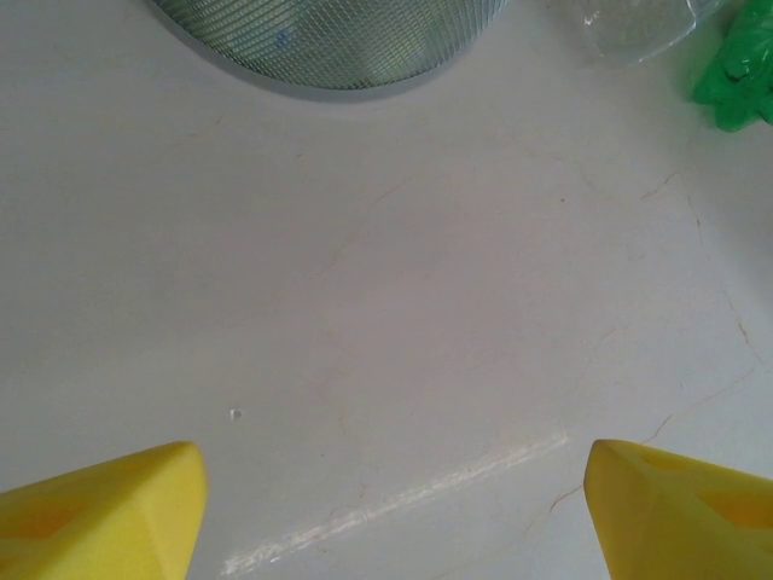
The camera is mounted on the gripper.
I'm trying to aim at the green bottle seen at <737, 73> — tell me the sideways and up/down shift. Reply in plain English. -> 0.197 meters right and 0.067 meters up to line up with the green bottle seen at <737, 73>.
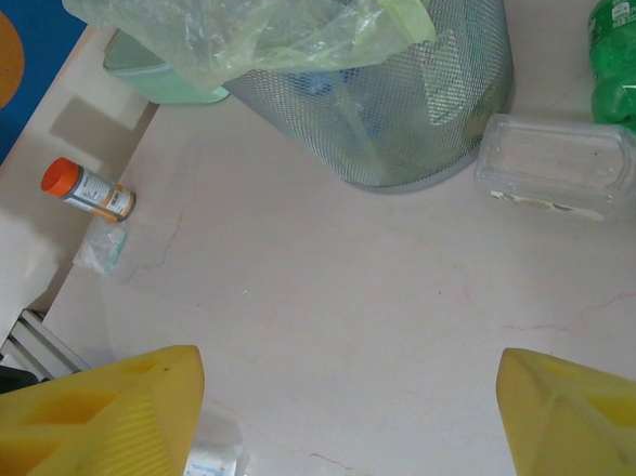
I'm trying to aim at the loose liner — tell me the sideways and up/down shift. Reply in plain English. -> 0.055 meters left and 0.070 meters up to line up with the loose liner.
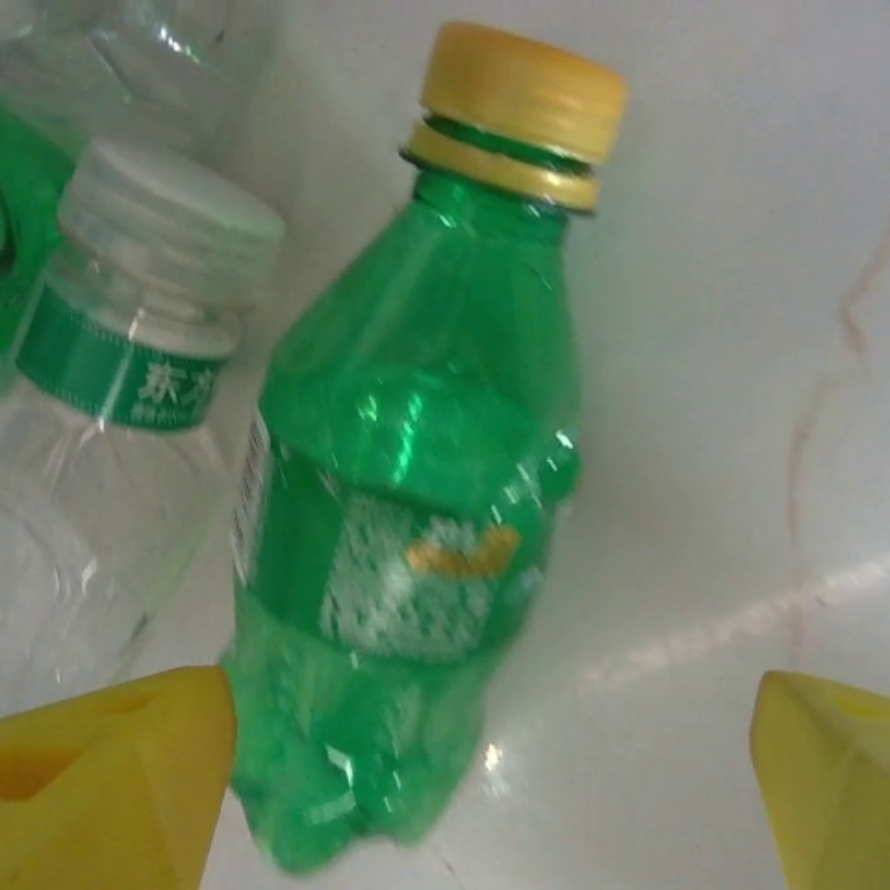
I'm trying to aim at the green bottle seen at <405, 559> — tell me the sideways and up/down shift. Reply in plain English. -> 0.014 meters left and 0.006 meters up to line up with the green bottle seen at <405, 559>.
